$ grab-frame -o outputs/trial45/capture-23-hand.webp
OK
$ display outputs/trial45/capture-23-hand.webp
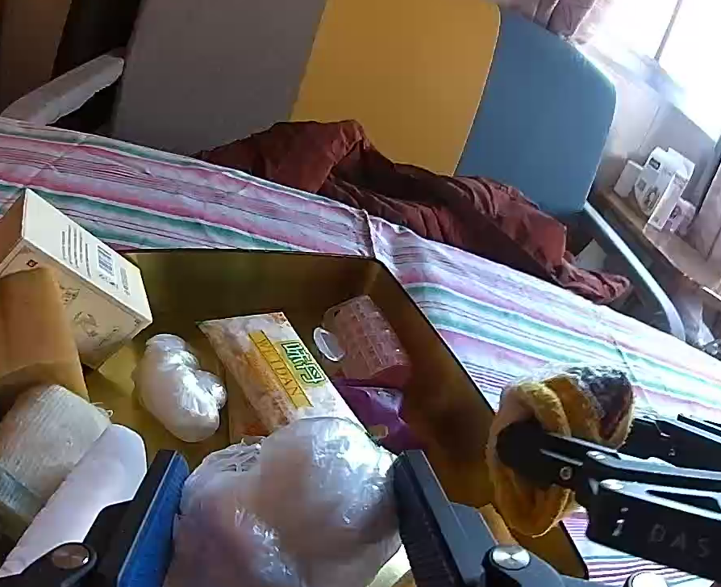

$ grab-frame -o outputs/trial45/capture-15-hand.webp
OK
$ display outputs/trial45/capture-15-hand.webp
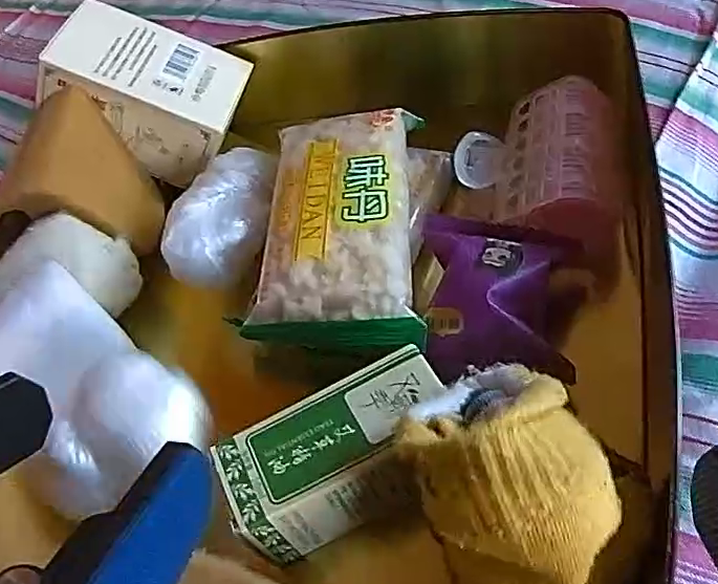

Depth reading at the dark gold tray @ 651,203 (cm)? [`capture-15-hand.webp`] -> 17.8 cm.
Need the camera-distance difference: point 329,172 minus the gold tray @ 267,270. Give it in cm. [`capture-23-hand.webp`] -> 32.1 cm.
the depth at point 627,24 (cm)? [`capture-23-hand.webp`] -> 123.7 cm.
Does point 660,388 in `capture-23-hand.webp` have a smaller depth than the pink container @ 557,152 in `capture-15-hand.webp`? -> Nope.
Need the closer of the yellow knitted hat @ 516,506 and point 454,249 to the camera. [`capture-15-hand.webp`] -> The yellow knitted hat @ 516,506.
